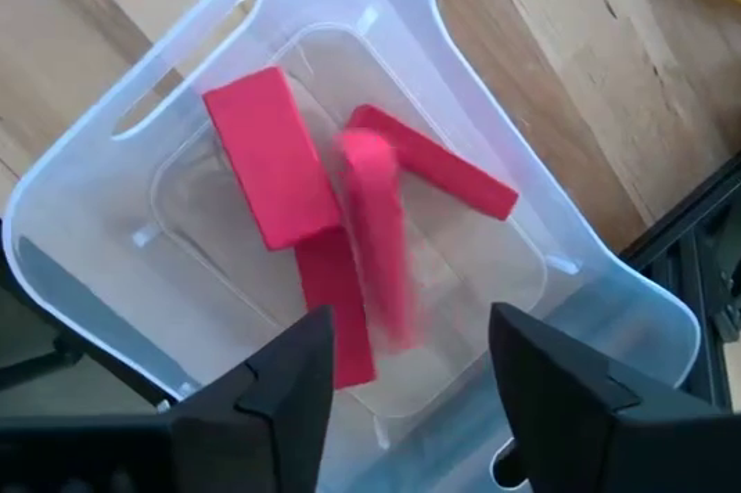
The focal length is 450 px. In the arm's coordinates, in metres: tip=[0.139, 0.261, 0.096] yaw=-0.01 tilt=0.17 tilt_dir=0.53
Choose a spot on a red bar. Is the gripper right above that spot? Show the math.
Red bar: pixel (324, 252)
Going straight down, the gripper lands at: (377, 249)
Error right in the picture ≈ -0.019 m
Error up in the picture ≈ -0.004 m
Picture right, in the arm's axes = (cos(yaw), sin(yaw)) = (cos(-0.01), sin(-0.01)) = (1.000, -0.010)
Picture up, in the arm's axes = (-sin(yaw), cos(yaw)) = (0.010, 1.000)
Move = error right · picture right + error up · picture up = -0.019 · (1.000, -0.010) + (-0.004) · (0.010, 1.000) = (-0.019, -0.004) m
Goal = tip + move = (0.139, 0.261) + (-0.019, -0.004) = (0.120, 0.257) m
Length of the move = √((-0.019)² + (-0.004)²) = 0.019 m
Lined up (within 0.02 m)? 0.019 < 0.02, so yes
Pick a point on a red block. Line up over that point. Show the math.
Red block: pixel (252, 111)
Going straight down, the gripper lands at: (377, 249)
Error right in the picture ≈ -0.042 m
Error up in the picture ≈ 0.050 m
Picture right, in the arm's axes = (cos(yaw), sin(yaw)) = (cos(-0.01), sin(-0.01)) = (1.000, -0.010)
Picture up, in the arm's axes = (-sin(yaw), cos(yaw)) = (0.010, 1.000)
Move = error right · picture right + error up · picture up = -0.042 · (1.000, -0.010) + 0.050 · (0.010, 1.000) = (-0.042, 0.050) m
Goal = tip + move = (0.139, 0.261) + (-0.042, 0.050) = (0.097, 0.311) m
Length of the move = √((-0.042)² + 0.050²) = 0.065 m
Lined up before moving (within 0.02 m)? 0.065 ≥ 0.02, so no
